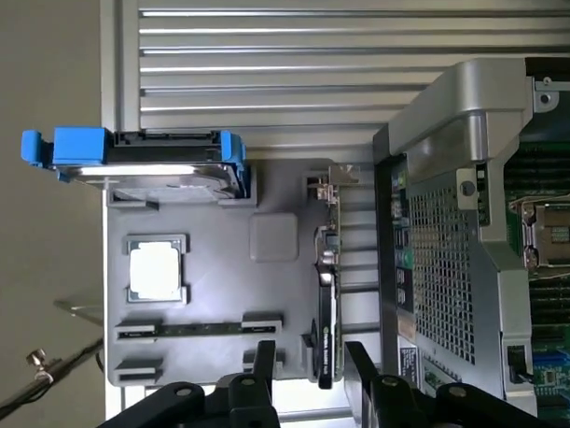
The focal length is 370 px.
Prompt: Distance of the memory stick at (200, 329) relative to the slatted tabletop at (312, 43) in inches?
Response: around 11.8 inches

Prompt: What's the depth to the processor chip at (156, 270) in inches?
Response: around 12.9 inches

Prompt: I'd like the distance from the camera to the gpu at (327, 305). (Unit: inches)
Response: around 10.7 inches

Prompt: Can you tell how far the memory stick at (200, 329) is from the camera in inches?
Response: around 12.9 inches

Prompt: Is the hard drive at (163, 178) in front of the slatted tabletop at (312, 43), as seen from the camera? Reply YES or NO.
Response: YES

Prompt: I'd like to know the distance between the grey tray at (218, 285) and the processor chip at (156, 270). (Unit: inches)
Response: around 2.3 inches

Prompt: Which has more distance from the camera: the grey tray at (218, 285) or point (49, 98)?
Response: point (49, 98)

